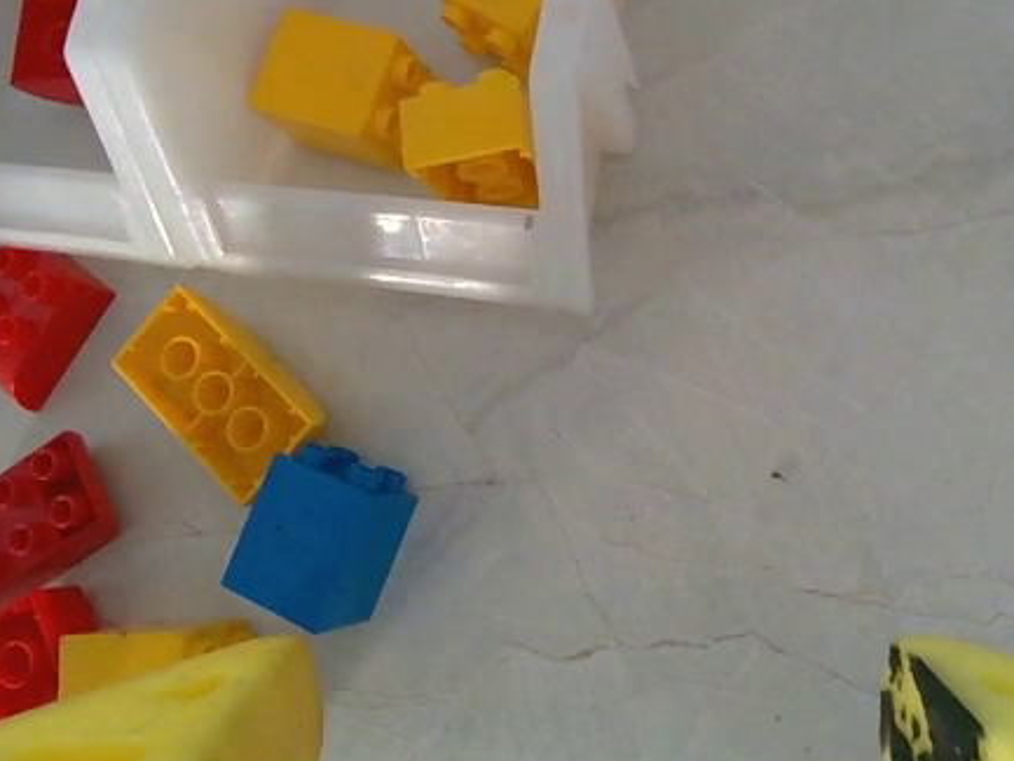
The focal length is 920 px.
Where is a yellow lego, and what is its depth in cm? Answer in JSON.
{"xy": [211, 382], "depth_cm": 26.9}
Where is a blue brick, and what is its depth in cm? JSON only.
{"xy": [326, 523], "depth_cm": 24.1}
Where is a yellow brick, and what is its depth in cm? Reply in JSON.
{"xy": [331, 83], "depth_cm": 25.8}
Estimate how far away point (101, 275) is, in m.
0.307
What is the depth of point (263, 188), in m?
0.247
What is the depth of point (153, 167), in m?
0.242
